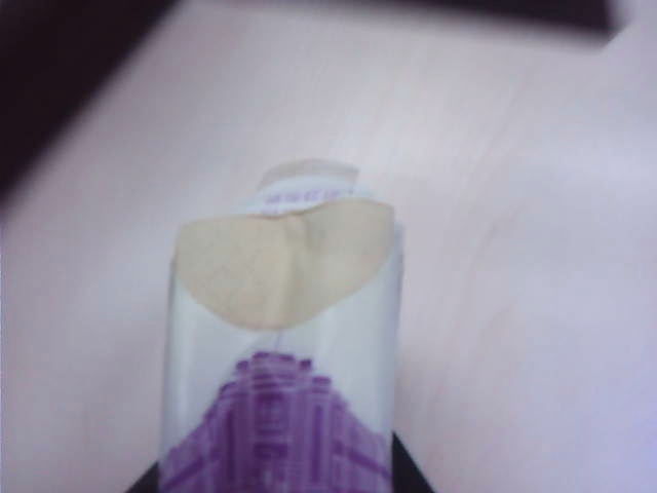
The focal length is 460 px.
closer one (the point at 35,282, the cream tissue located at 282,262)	The cream tissue located at 282,262
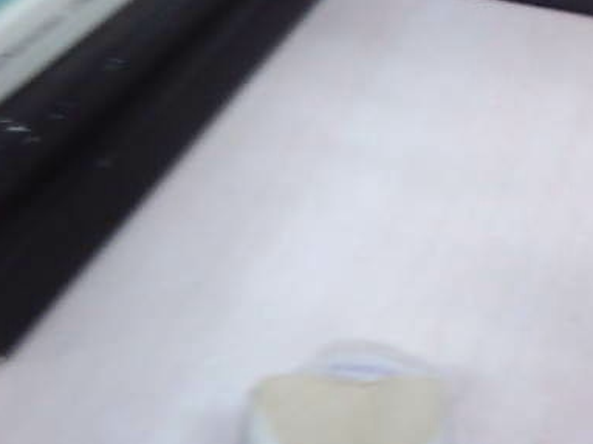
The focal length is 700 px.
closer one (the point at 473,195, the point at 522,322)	The point at 522,322
